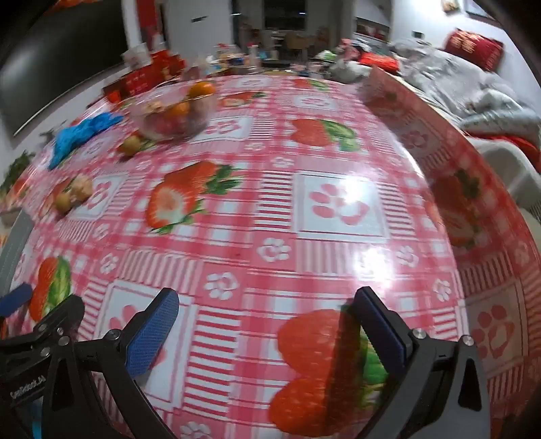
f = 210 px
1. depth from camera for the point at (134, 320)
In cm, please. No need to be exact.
About 7 centimetres.
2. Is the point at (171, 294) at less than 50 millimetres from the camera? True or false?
False.
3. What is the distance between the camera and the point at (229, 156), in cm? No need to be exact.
About 20 centimetres.
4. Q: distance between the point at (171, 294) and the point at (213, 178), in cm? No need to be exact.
About 11 centimetres.
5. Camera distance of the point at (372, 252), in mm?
About 131 millimetres.
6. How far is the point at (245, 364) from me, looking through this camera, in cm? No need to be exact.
About 9 centimetres.
